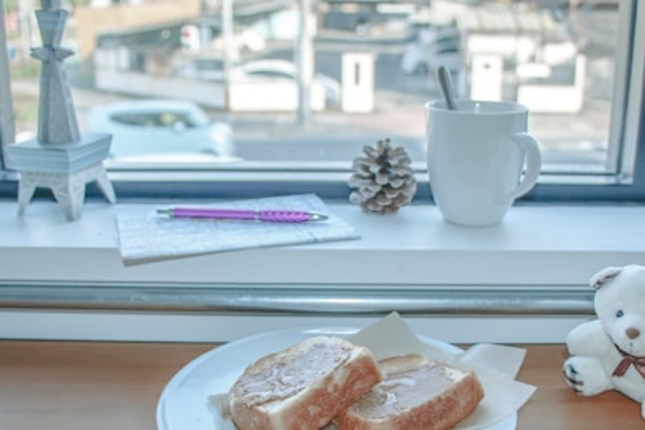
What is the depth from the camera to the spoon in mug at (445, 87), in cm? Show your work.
Edge pixels: (441, 64), (451, 110)
True span across the line of sight ≈ 5.6 cm
Span in the image = sqrt((451 - 441)^2 + (110 - 64)^2) = 47 px
Focal length ≈ 790 px
Depth = focal length * true span / span in the image = 790 * 5.6 / 47 = 94.1 cm
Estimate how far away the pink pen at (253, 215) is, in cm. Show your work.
Edge pixels: (157, 212), (327, 218)
True span across the line of sight ≈ 20.6 cm
Span in the image = sqrt((327 - 157)^2 + (218 - 212)^2) = 170 px
Depth = focal length * true span / span in the image = 790 * 20.6 / 170 = 95.7 cm
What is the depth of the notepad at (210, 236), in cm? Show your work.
Edge pixels: (116, 237), (349, 224)
True span across the line of sight ≈ 26.9 cm
Span in the image = sqrt((349 - 116)^2 + (237 - 224)^2) = 233 px
Depth = focal length * true span / span in the image = 790 * 26.9 / 233 = 91.2 cm
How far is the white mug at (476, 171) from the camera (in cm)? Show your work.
Edge pixels: (483, 101), (483, 226)
True span across the line of sight ≈ 14.6 cm
Span in the image = 226 - 101 = 125 px
Depth = focal length * true span / span in the image = 790 * 14.6 / 125 = 92.3 cm
